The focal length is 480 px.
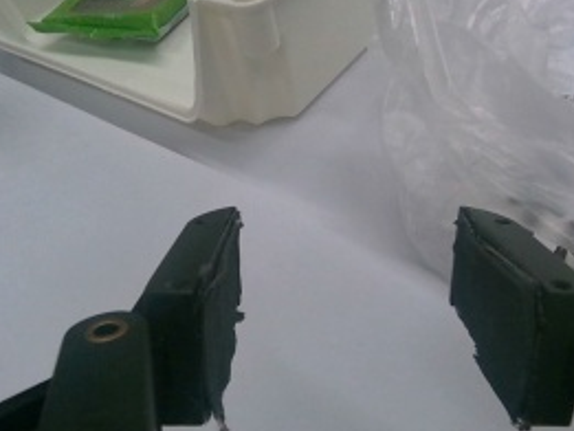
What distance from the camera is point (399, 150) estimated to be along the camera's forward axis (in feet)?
0.769

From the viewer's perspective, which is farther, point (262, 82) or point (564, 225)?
point (262, 82)

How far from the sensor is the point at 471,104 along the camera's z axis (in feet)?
0.513

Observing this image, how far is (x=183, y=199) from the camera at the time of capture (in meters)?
0.245

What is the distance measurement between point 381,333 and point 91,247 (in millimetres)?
145

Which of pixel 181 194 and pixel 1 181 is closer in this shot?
pixel 181 194

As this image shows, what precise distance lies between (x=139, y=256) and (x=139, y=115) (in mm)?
108

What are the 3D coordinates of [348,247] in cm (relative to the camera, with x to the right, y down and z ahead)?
(2.7, 1.4, 20.9)

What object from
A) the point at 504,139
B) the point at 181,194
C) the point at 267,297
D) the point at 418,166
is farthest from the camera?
the point at 181,194

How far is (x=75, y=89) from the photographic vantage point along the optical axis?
0.327m

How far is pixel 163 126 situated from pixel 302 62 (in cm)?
9.4

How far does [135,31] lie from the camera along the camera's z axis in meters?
0.328

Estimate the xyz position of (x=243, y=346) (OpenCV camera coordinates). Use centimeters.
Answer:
(-1.7, 5.1, 18.8)

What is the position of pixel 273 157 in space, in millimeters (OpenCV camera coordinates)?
(-7, -31, 253)

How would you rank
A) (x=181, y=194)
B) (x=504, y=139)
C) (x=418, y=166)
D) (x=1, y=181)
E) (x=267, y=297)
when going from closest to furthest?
(x=504, y=139) → (x=267, y=297) → (x=418, y=166) → (x=181, y=194) → (x=1, y=181)

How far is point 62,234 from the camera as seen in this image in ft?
0.801

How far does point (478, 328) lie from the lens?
0.086 m

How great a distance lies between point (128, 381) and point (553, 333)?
0.059 meters

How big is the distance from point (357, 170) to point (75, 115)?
0.612 ft

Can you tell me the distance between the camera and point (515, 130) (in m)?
0.153

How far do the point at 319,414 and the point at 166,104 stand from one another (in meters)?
0.176

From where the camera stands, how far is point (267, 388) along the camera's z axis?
0.579 ft

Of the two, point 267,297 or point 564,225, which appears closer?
point 564,225
